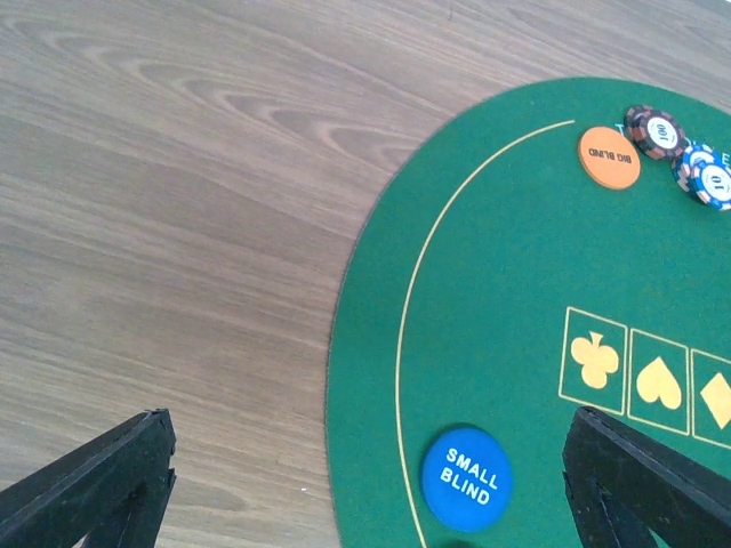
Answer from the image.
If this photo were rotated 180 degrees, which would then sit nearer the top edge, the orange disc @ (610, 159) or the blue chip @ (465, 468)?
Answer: The blue chip.
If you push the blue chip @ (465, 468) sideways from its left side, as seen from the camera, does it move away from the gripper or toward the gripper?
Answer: Away from the gripper.
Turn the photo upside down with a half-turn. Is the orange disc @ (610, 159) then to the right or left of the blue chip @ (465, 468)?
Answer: Left.
